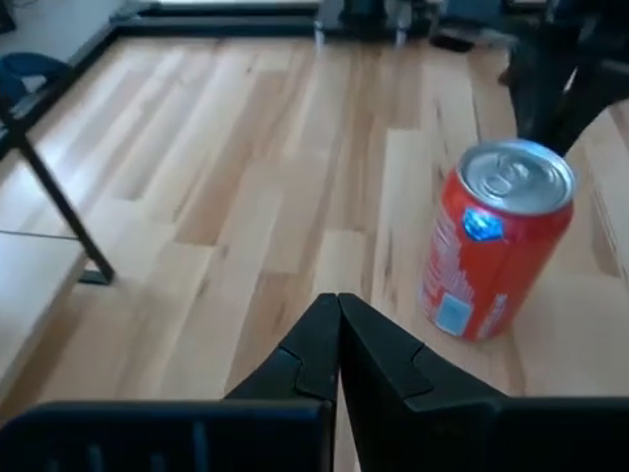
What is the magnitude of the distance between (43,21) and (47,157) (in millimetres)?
3374

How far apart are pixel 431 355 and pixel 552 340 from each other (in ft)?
0.851

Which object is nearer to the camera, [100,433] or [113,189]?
[100,433]

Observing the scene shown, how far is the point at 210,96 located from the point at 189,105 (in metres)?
0.029

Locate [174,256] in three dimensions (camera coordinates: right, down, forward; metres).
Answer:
(-0.117, 0.017, 0.351)

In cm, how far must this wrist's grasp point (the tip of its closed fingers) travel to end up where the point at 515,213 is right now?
12.9

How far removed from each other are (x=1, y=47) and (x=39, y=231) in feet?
10.714

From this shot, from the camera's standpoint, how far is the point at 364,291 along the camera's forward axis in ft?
1.041

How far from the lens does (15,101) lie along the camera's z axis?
54.7cm

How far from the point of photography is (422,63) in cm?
53.0

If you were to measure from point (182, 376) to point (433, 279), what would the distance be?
0.176 metres

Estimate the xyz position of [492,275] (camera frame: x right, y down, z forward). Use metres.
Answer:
(0.094, 0.021, 0.227)

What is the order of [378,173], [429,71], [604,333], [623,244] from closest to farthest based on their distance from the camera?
[604,333] < [623,244] < [378,173] < [429,71]

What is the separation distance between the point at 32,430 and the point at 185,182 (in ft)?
1.299

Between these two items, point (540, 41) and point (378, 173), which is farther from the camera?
point (378, 173)

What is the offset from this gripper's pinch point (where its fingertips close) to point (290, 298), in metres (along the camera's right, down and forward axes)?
(-0.025, 0.027, 0.208)

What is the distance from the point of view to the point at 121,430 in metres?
0.034

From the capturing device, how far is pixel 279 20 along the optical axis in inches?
23.69

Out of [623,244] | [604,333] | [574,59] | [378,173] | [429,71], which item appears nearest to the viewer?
[574,59]

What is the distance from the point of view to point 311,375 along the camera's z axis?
0.064 m

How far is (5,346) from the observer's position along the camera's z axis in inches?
9.94

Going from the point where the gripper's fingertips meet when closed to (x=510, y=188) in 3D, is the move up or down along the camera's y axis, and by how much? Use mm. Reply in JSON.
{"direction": "up", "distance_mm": 43}

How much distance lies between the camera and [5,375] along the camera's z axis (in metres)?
0.242

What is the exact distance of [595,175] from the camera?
38.3 cm

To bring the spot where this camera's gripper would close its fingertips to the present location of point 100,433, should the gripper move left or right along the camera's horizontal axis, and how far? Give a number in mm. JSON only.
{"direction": "left", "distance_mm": 24}

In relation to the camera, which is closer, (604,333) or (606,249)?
(604,333)

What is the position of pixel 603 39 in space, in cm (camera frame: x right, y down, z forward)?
(16.8, -11.4, 25.2)
